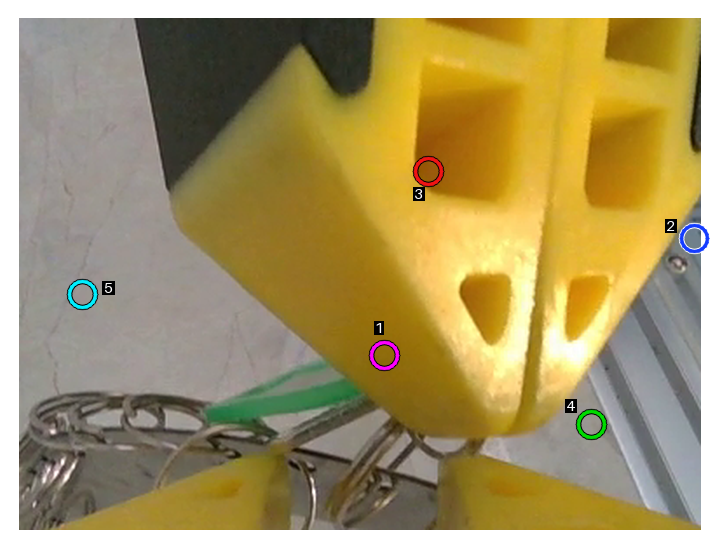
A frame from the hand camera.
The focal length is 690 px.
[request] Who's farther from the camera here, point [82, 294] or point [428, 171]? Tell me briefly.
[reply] Between point [428, 171] and point [82, 294], the one that lies farther from the camera is point [82, 294].
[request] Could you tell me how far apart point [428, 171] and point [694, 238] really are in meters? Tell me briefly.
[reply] From point [428, 171] to point [694, 238] it is 0.373m.
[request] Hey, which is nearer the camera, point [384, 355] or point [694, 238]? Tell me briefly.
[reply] Of point [384, 355] and point [694, 238], the camera is closer to point [384, 355].
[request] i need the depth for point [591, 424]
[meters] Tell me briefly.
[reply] Measured from the camera, point [591, 424] is 0.316m away.
